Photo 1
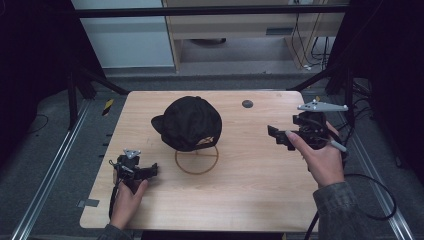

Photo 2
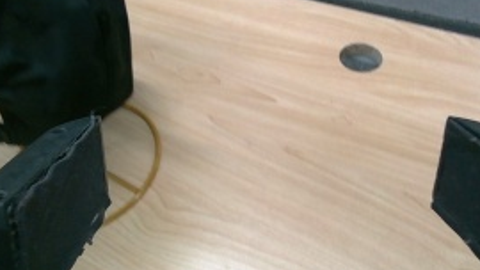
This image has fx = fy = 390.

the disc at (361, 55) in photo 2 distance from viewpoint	470 mm
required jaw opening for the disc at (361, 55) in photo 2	49 mm
